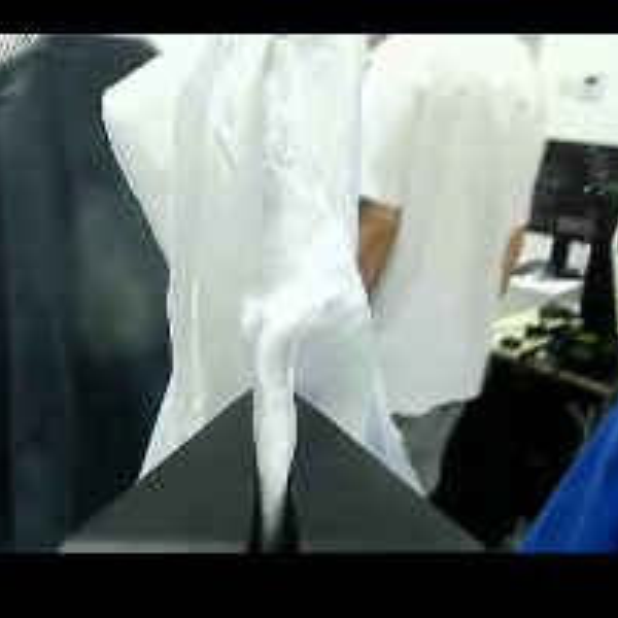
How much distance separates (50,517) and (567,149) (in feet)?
11.594

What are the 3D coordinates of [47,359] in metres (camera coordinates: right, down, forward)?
(-0.272, 0.053, 0.725)

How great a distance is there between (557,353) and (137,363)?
4.770 ft

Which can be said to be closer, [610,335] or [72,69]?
[72,69]

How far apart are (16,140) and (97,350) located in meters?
0.228

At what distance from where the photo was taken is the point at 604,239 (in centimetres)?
192.6

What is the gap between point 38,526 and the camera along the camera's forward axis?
2.271 ft

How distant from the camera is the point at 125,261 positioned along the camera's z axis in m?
0.756

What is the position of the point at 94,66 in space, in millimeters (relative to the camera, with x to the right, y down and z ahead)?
(-215, -243, 708)

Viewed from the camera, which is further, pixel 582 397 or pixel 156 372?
pixel 582 397

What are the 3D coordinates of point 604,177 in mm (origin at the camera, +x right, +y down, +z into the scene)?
(1442, -642, 3603)

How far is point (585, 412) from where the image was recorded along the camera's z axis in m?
1.844

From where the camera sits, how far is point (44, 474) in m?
0.709

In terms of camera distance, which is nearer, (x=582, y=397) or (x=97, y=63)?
(x=97, y=63)

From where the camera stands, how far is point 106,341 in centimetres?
75.5

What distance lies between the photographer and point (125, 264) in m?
0.756

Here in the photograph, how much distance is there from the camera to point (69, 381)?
738mm

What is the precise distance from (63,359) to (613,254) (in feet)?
5.270

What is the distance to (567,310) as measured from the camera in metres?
2.197

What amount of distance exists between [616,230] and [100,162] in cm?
153.8

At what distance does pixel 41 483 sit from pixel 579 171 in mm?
3476
